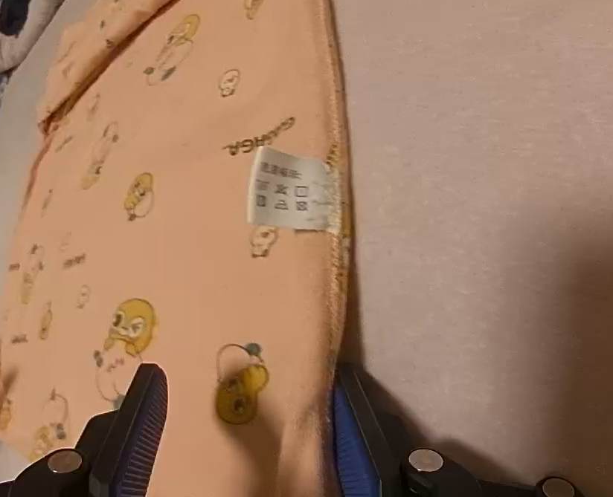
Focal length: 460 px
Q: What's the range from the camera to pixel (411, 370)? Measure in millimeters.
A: Somewhere near 97mm.
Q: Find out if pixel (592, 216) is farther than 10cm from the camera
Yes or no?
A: No
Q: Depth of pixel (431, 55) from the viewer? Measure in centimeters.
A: Roughly 11.7cm.
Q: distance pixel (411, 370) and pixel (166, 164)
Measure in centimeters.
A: Close to 14.2cm.
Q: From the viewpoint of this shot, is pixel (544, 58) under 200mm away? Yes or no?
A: Yes
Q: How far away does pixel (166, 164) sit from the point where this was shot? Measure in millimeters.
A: The camera is 192mm from pixel (166, 164).
